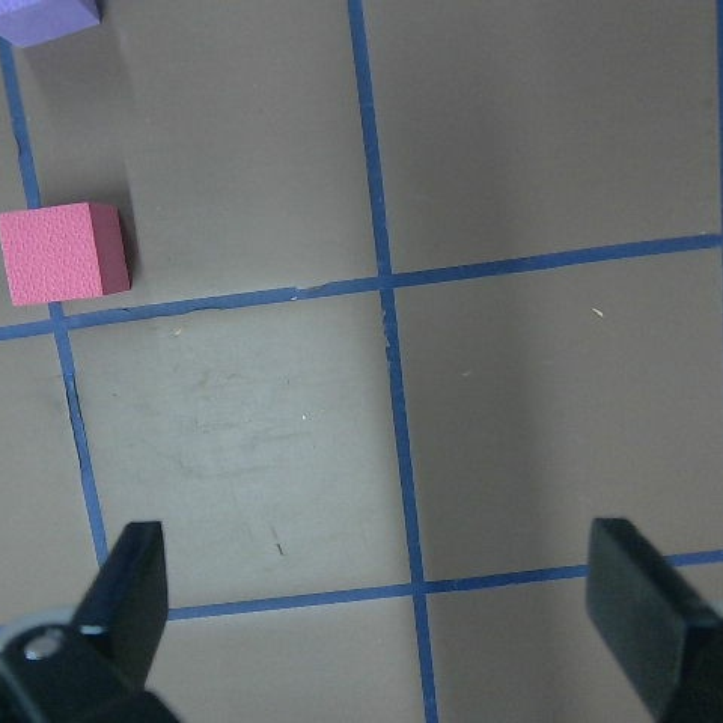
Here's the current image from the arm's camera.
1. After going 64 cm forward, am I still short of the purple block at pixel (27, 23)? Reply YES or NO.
NO
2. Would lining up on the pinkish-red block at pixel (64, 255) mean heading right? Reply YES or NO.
NO
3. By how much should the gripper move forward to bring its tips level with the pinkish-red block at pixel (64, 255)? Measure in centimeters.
29.5
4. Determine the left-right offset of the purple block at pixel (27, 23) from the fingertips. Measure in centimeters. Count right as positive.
-20.6
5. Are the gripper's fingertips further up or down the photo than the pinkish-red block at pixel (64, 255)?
down
